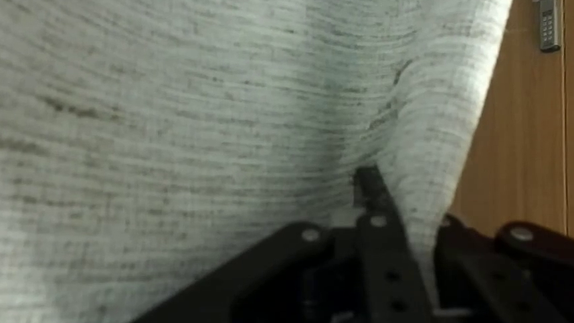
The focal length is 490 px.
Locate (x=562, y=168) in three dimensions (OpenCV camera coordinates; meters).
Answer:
(0.570, 0.013, 1.016)

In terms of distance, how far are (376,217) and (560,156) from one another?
3.436 feet

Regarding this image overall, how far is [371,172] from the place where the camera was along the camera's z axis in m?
0.16

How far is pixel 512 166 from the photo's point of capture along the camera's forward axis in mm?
1126

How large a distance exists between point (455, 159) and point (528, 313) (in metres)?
0.05

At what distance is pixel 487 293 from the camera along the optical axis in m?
0.09

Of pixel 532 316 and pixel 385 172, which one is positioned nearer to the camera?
pixel 532 316

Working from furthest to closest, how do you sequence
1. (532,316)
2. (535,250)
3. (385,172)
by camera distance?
(385,172) > (535,250) > (532,316)

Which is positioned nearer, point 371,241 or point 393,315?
point 393,315

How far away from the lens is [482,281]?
0.10 m

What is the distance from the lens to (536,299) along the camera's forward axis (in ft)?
0.30

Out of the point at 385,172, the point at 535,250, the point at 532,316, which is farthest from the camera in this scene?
the point at 385,172

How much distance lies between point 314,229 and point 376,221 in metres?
0.02

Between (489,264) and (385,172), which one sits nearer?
(489,264)

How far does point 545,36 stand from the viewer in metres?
1.07

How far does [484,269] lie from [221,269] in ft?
0.18

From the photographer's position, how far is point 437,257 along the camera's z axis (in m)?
0.12

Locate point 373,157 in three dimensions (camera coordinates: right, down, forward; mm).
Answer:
(29, -1, 163)

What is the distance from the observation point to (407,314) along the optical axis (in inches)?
3.45

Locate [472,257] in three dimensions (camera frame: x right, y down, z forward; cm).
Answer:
(3.9, 2.0, 10.5)

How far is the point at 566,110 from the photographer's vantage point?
1019 mm

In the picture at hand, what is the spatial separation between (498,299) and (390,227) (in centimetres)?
3.7

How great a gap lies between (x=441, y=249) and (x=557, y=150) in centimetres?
105.9
